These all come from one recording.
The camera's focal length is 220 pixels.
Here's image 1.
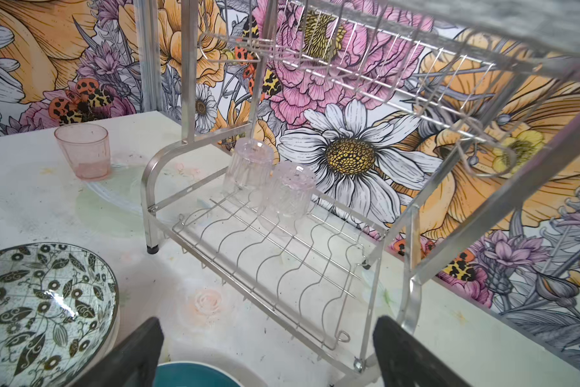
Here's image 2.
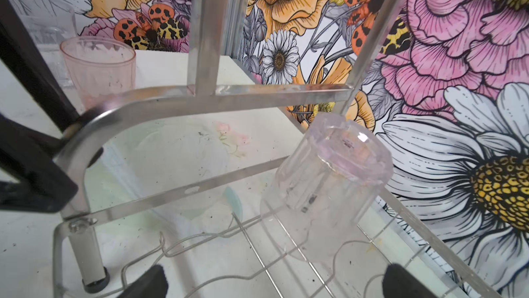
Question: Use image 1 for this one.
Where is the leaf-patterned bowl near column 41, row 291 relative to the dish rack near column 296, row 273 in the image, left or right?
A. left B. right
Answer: A

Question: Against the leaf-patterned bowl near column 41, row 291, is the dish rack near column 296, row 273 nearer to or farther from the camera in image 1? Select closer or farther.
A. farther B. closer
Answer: A

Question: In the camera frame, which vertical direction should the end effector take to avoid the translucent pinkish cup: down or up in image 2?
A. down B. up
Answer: A

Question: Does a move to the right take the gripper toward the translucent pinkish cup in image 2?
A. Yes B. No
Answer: B

